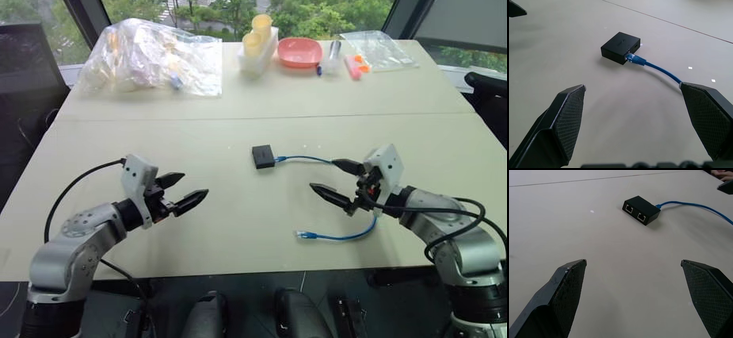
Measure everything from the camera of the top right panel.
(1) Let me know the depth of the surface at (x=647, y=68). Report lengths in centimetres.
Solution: 21.6cm
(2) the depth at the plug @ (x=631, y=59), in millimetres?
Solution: 216mm
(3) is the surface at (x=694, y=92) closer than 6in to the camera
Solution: yes
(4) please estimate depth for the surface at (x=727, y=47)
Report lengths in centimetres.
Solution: 23.8cm
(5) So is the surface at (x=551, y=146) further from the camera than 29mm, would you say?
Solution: yes
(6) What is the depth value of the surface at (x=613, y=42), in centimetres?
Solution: 23.5cm
